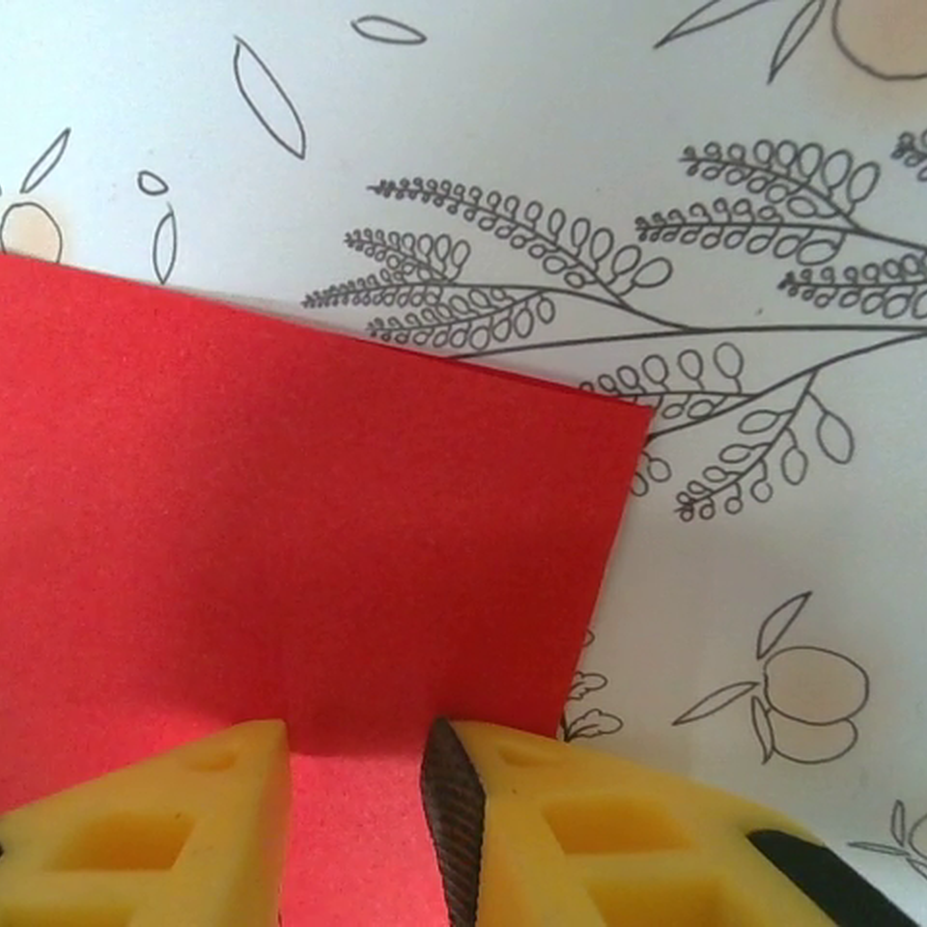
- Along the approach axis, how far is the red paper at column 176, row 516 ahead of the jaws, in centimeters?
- Approximately 1.1 cm.
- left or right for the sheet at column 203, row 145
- Left.
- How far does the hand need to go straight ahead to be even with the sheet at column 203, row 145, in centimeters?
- Approximately 1.7 cm.
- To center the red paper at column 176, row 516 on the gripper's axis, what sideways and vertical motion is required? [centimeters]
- Left 2.4 cm / up 2.7 cm.
